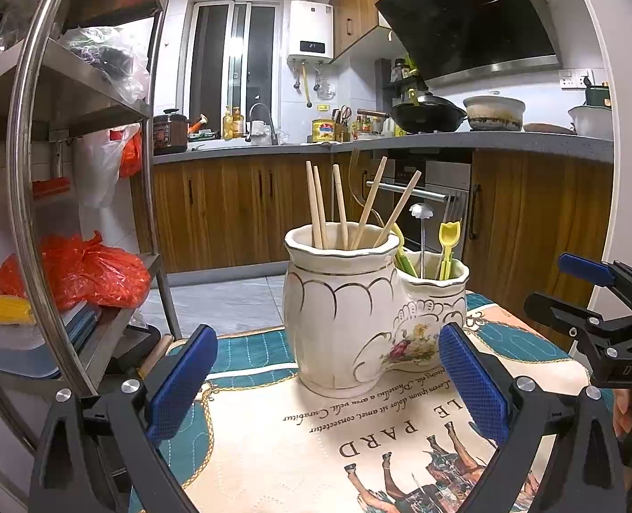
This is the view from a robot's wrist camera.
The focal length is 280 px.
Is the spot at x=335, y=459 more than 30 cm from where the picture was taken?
nope

